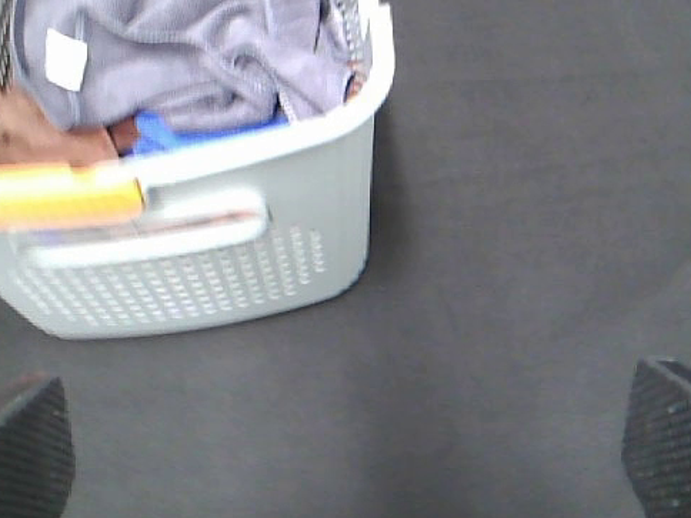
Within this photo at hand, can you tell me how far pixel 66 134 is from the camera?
18.51 inches

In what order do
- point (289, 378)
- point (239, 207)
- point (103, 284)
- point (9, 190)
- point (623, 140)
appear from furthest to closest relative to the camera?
point (623, 140) → point (289, 378) → point (103, 284) → point (239, 207) → point (9, 190)

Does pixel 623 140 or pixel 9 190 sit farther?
pixel 623 140

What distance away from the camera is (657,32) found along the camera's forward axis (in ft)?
1.837

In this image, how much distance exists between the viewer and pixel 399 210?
0.495m

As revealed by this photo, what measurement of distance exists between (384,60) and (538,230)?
8.32 inches

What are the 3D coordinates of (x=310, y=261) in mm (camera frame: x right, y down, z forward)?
(-20, 2, 407)

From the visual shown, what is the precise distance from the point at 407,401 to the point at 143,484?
163mm

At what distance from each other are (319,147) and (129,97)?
22.1 cm

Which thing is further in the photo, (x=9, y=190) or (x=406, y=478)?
(x=406, y=478)

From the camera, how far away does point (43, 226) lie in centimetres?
30.5

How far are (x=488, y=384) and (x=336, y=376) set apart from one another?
94mm

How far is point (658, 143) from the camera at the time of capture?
511 millimetres

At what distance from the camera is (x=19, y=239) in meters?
0.335

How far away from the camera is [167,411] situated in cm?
43.9

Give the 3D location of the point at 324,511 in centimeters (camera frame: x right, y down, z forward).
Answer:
(-1.2, 14.3, 40.9)

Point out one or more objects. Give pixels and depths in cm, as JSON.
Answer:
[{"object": "blue cloth", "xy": [169, 134], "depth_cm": 47.6}, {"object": "grey perforated plastic basket", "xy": [249, 256], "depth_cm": 38.1}]

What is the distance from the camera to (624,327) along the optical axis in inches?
17.68
